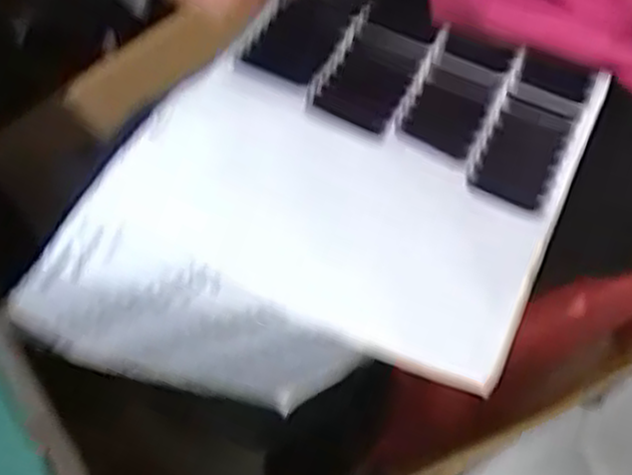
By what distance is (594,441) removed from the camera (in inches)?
23.36

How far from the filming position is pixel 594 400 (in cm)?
57.1

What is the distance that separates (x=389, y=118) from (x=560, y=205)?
0.283 ft

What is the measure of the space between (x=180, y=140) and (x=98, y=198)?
4.3cm

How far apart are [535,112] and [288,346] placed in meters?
0.161

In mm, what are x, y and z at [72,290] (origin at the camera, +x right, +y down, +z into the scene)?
(-97, 22, 320)

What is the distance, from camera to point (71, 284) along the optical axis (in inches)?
12.51

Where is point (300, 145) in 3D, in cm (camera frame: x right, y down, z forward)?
(-0.6, -4.0, 34.7)

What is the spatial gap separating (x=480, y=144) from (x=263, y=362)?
0.481ft

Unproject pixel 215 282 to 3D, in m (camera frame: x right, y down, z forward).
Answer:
(-0.042, 0.020, 0.335)

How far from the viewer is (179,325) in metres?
0.347

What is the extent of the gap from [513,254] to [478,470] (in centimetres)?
30.8

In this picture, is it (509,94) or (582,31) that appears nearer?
(509,94)

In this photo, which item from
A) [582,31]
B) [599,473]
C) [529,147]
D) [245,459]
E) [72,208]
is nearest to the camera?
[72,208]

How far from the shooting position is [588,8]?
404 mm

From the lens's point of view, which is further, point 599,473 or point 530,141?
point 599,473

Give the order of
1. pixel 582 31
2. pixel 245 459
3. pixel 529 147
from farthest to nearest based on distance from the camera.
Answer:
1. pixel 245 459
2. pixel 582 31
3. pixel 529 147

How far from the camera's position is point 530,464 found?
1.920 ft

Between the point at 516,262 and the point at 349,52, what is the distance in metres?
0.134

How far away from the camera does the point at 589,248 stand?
1.288 ft

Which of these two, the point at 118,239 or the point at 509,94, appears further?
the point at 509,94

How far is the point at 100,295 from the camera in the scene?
1.068 feet

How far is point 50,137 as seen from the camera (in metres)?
0.705
